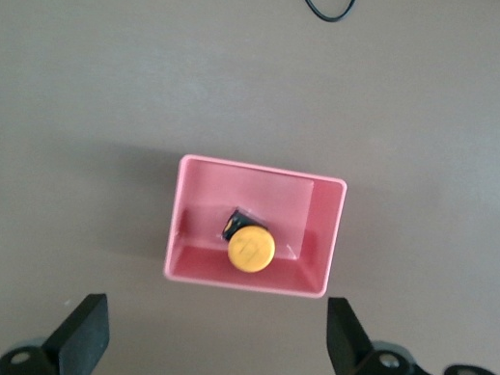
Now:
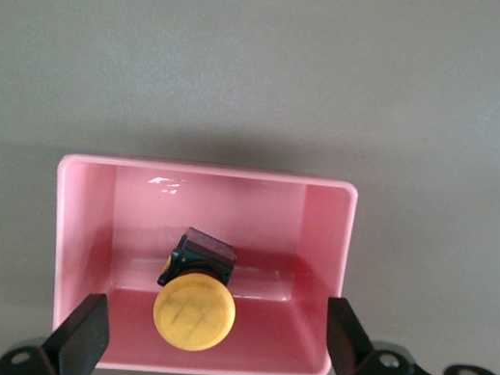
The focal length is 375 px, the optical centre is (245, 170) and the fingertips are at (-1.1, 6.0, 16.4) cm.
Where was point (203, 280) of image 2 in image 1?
[258, 229]
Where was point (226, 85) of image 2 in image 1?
[267, 116]
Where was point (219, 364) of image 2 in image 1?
[259, 285]
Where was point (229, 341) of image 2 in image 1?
[265, 272]
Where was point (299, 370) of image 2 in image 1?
[307, 290]
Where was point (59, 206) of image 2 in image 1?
[178, 185]
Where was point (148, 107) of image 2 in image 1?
[216, 127]
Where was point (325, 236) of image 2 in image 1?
[325, 215]
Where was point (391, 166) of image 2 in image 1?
[368, 174]
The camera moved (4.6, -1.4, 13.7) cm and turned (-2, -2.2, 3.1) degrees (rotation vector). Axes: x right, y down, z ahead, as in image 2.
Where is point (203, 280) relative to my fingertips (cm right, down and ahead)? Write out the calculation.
In image 1: (258, 229)
Lens distortion: small
With the camera's turn undone = (258, 229) rotated by (2, 2.2, -3.1) degrees = (275, 215)
Disparity in x = 275 - 203 = 72 px
Pixels from centre = 275 - 245 = 30 px
Depth = (focal length * move right - pixels from centre * move ahead) / disparity = (375 * 4.6 - 30 * 13.7) / 72 = (1725 - 411) / 72 = 1314 / 72 = 18.2 cm
Right of the camera = (x - centre x) * depth / focal length = (203 - 245) * 18.2 / 375 = -2.0 cm
Down from the camera = (y - centre y) * depth / focal length = (280 - 170) * 18.2 / 375 = 5.3 cm
From the fingertips = (right, down, depth) - fingertips = (-2.0, 5.3, 18.2) - (-1.1, 6.0, 16.4) = (-0.9, -0.7, 1.8) cm
Would closing now pinch that exact spot? no
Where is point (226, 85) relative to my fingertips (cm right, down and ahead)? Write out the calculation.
In image 1: (267, 116)
Lens distortion: small
With the camera's turn undone = (267, 116) rotated by (2, 2.2, -3.1) degrees = (278, 101)
Disparity in x = 278 - 226 = 52 px
Pixels from centre = 278 - 245 = 33 px
Depth = (focal length * move right - pixels from centre * move ahead) / disparity = (375 * 4.6 - 33 * 13.7) / 52 = (1725 - 452.1) / 52 = 1272.9 / 52 = 24.5 cm
Right of the camera = (x - centre x) * depth / focal length = (226 - 245) * 24.5 / 375 = -1.2 cm
Down from the camera = (y - centre y) * depth / focal length = (85 - 170) * 24.5 / 375 = -5.6 cm
From the fingertips = (right, down, depth) - fingertips = (-1.2, -5.6, 24.5) - (-1.1, 6.0, 16.4) = (-0.1, -11.6, 8.1) cm
Would closing now pinch that exact spot? no
